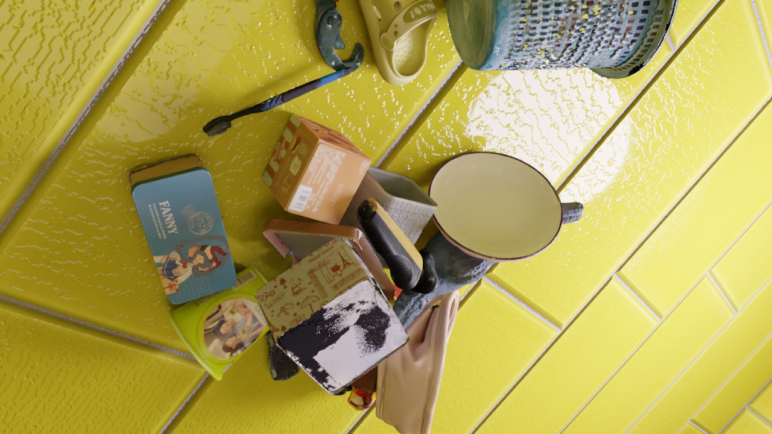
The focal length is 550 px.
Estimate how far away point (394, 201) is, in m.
0.721
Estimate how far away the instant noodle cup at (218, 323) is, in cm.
72.2
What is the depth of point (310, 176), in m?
0.634
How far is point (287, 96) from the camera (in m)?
0.639
